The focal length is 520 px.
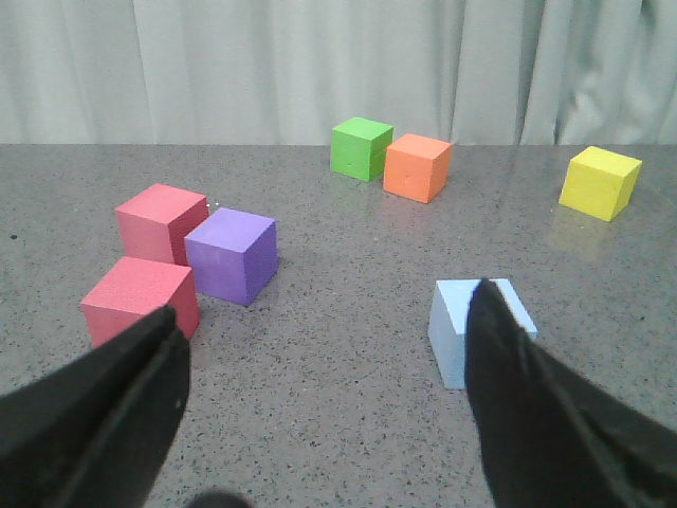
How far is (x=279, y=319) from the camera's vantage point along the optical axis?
459 millimetres

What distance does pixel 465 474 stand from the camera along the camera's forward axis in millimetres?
340

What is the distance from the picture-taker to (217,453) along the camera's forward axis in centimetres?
34.8

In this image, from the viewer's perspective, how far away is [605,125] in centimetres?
79.0

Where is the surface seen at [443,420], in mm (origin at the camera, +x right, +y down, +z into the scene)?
(75, 136, 374)

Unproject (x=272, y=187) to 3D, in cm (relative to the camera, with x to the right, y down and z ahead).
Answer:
(-8.6, -5.5, 66.4)

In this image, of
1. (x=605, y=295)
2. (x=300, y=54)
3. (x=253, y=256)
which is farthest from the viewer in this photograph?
(x=300, y=54)

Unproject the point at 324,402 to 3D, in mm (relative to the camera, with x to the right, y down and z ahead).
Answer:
(-11, 127, 385)

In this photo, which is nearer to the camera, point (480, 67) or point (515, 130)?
point (480, 67)

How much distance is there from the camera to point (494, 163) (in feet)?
2.42

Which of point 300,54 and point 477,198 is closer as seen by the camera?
point 477,198

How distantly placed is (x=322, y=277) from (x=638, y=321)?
28.9 centimetres

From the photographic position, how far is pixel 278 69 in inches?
28.45

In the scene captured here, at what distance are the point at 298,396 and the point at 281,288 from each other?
128mm

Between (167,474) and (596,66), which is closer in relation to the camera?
(167,474)

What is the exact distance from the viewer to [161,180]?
26.53 inches

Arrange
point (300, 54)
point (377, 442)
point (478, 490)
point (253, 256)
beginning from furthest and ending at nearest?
point (300, 54)
point (253, 256)
point (377, 442)
point (478, 490)

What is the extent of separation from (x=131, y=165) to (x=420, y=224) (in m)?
0.40

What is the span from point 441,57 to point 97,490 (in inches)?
28.65

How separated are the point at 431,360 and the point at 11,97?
0.68 m

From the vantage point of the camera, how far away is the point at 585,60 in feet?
2.46

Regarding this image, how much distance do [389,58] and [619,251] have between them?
0.38 m

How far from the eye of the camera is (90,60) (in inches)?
27.59
